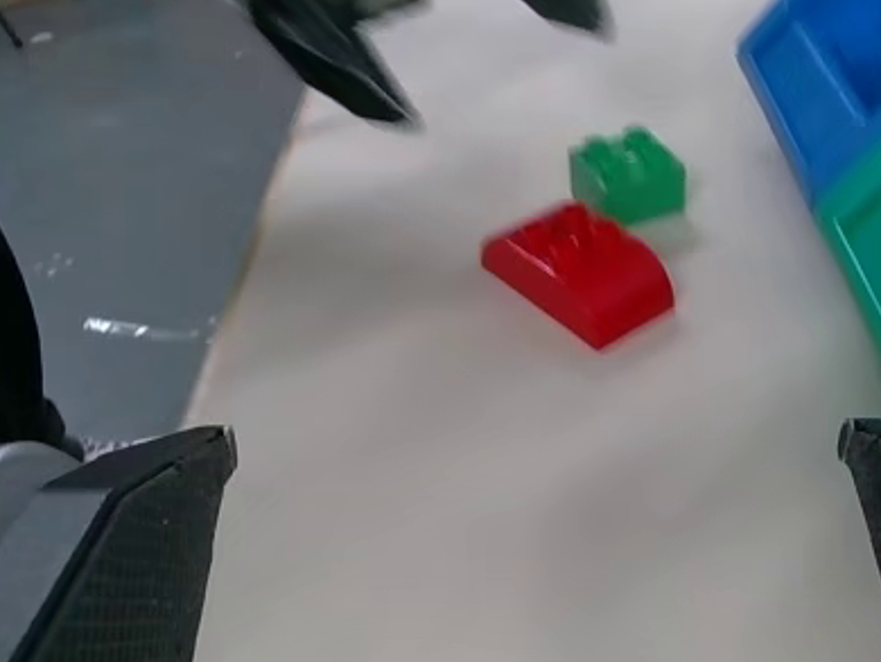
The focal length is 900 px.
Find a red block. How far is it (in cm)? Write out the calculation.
Pixel: (570, 260)
Edge pixels: (550, 315), (616, 224)
Size in the image = √((616 - 550)² + (315 - 224)²) = 112 px
Real size ≈ 3.7 cm
Distance from the camera = focal length × real size / size in the image = 900 × 3.7 / 112 = 29.7 cm
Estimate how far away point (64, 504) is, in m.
0.073
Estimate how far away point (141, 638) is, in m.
0.074
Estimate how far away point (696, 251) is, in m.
0.300
